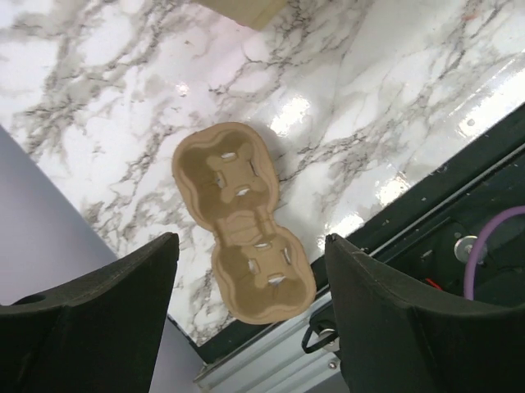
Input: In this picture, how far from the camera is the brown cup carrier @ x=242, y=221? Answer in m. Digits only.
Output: 0.331
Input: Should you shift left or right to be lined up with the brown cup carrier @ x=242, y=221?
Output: left
